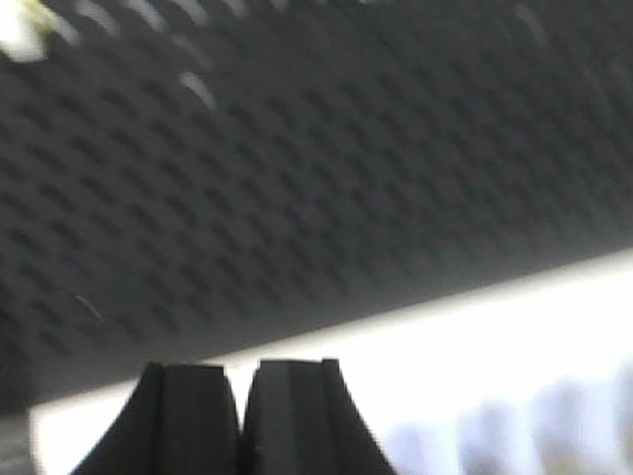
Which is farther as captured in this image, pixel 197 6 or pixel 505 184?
pixel 505 184

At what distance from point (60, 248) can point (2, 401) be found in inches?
2.91

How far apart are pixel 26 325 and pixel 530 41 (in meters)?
0.248

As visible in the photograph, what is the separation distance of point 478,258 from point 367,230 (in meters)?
0.063

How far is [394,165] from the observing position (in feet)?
1.109

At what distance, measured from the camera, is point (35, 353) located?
12.41 inches

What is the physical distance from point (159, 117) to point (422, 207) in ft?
0.428

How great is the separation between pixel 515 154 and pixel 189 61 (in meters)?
0.160

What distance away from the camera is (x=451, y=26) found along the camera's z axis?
321mm

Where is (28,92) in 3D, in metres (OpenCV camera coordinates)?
(-0.108, -0.054, 0.272)

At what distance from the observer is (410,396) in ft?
1.162

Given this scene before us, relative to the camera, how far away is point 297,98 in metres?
0.309

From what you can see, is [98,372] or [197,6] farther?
[98,372]

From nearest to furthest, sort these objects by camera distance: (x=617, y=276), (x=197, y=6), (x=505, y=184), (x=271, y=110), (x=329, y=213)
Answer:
(x=197, y=6) < (x=271, y=110) < (x=329, y=213) < (x=505, y=184) < (x=617, y=276)

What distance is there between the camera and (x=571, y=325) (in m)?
0.379

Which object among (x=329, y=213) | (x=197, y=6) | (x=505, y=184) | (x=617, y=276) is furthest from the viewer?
(x=617, y=276)

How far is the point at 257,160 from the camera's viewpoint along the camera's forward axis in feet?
1.031

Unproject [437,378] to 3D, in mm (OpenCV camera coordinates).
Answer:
(55, 65, 358)

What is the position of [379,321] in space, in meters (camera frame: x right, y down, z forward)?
(0.030, 0.041, 0.371)

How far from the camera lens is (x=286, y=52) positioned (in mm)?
300

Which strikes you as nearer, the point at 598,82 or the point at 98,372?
the point at 98,372

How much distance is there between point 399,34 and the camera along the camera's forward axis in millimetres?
314
